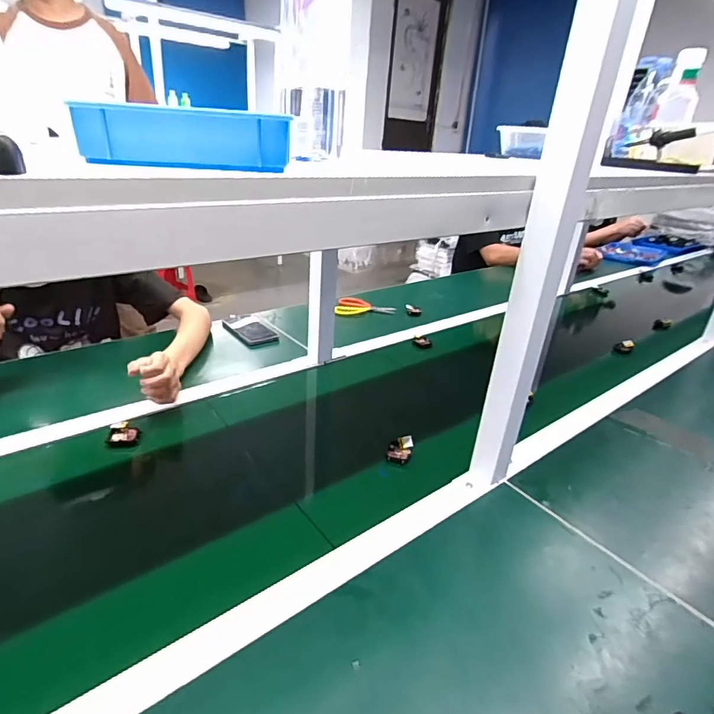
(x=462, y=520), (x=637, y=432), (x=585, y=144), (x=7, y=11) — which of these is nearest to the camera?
(x=585, y=144)

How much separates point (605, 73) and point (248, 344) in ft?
2.577

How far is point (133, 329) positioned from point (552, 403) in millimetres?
1424

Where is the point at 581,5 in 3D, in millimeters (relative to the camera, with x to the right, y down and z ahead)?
(217, -340, 444)

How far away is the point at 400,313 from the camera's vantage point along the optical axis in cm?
127.6

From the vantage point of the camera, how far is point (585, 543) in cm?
58.3

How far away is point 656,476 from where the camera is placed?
0.746 metres

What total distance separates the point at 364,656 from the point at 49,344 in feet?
3.144

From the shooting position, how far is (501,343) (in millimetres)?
587

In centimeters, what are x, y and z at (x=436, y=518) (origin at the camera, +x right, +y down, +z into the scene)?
(10.3, 21.2, 59.9)

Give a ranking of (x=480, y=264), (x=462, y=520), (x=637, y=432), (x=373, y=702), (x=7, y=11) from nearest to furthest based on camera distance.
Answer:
(x=373, y=702) < (x=462, y=520) < (x=637, y=432) < (x=7, y=11) < (x=480, y=264)

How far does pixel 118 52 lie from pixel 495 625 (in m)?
1.707

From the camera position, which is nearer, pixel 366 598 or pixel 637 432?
pixel 366 598

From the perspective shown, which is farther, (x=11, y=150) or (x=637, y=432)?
(x=637, y=432)

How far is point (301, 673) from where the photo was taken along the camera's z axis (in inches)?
16.48

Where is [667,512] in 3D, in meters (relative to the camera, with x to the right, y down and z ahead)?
(0.445, 0.223, 0.666)

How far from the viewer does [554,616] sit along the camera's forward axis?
1.625ft

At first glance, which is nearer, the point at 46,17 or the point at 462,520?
the point at 462,520

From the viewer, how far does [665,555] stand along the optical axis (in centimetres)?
58.1

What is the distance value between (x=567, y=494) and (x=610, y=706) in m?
0.278

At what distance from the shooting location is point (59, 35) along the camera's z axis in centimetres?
127.7

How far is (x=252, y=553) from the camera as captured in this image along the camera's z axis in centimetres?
51.7

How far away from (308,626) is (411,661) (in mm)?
105
